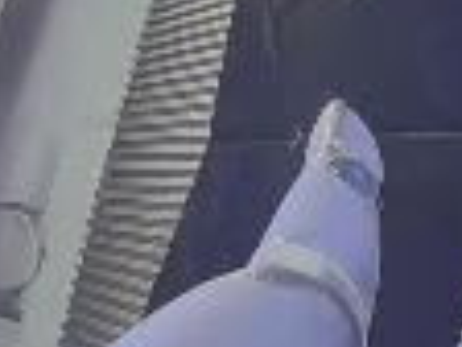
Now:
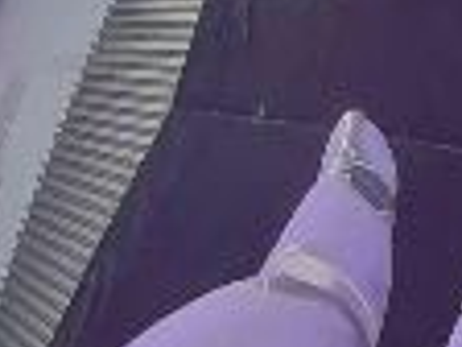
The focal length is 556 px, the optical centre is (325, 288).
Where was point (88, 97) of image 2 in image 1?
[124, 149]
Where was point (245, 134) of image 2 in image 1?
[286, 157]
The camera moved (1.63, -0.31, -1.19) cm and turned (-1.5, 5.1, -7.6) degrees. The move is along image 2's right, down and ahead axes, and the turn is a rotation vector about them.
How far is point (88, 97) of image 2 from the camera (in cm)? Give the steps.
Match in image 1: (124, 149)
Lens distortion: too large to triangulate
Depth by eye ≈ 136.5 cm
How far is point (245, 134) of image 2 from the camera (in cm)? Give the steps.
Match in image 1: (286, 157)
Lens distortion: too large to triangulate
Depth by eye ≈ 102.7 cm
